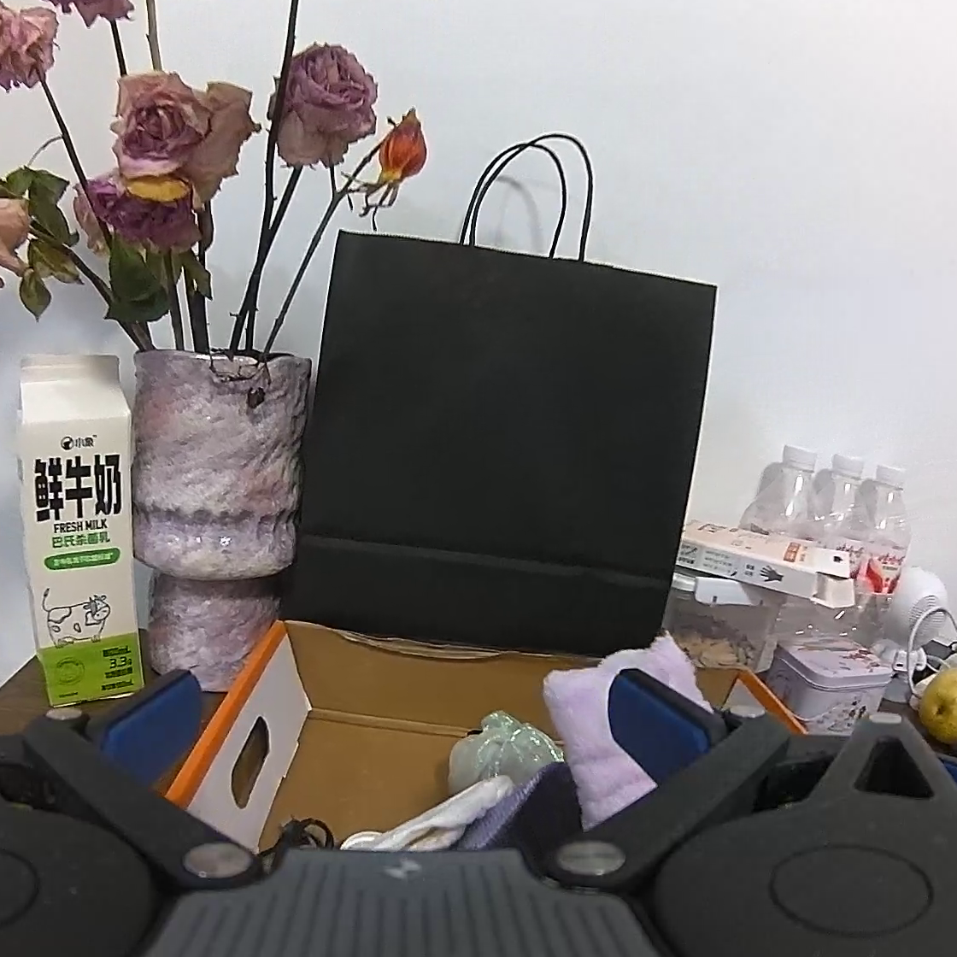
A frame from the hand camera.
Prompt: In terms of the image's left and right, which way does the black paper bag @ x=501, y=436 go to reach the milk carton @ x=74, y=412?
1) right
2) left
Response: 2)

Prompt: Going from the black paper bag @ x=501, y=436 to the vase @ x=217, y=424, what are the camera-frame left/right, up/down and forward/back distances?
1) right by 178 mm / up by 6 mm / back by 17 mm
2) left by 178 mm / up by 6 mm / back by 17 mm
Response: 2)

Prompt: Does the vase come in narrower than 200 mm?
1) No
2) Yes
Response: 2)

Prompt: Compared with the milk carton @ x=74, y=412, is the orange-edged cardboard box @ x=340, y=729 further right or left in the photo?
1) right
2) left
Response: 1)

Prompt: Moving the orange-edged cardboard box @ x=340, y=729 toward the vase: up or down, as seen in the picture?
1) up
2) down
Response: 1)

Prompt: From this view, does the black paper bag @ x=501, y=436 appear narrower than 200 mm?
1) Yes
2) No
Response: 2)

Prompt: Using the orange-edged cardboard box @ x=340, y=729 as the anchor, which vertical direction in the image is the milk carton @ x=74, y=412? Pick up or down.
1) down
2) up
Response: 2)

